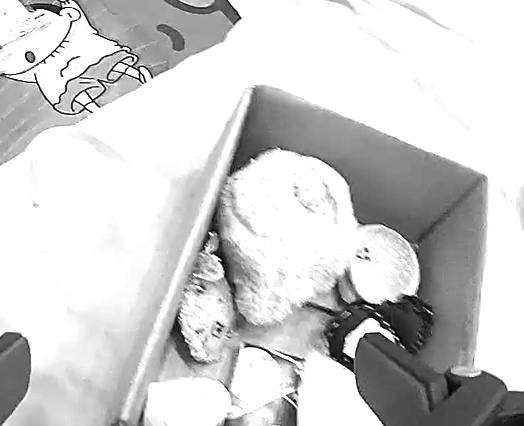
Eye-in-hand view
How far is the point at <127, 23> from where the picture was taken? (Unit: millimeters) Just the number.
1015
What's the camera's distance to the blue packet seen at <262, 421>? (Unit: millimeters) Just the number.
286
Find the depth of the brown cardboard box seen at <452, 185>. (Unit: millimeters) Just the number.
327
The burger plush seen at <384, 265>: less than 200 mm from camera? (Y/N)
N
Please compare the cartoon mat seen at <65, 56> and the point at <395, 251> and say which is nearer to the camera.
point at <395, 251>
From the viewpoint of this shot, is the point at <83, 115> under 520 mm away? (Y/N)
N
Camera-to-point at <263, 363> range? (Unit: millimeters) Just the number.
301
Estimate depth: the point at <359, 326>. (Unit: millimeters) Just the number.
319
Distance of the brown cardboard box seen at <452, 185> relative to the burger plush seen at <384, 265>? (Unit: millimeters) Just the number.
63
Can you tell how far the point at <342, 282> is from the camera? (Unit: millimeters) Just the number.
339
